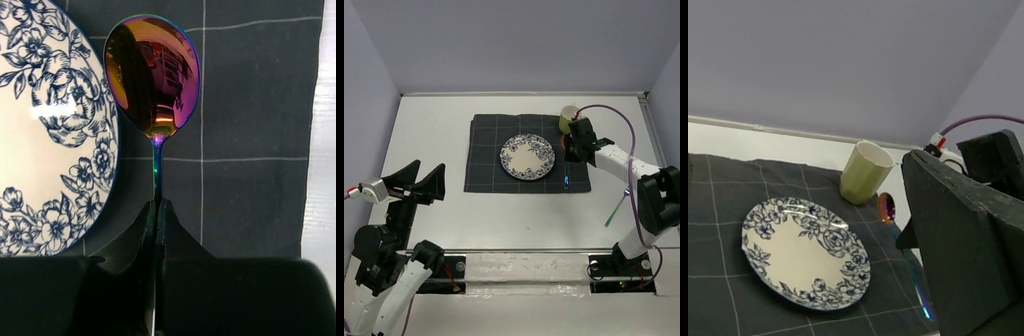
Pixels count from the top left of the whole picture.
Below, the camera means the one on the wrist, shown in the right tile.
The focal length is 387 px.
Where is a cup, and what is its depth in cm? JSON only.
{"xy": [866, 171], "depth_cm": 73.3}
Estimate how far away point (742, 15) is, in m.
0.745
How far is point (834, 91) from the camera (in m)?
0.925
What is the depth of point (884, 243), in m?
0.700
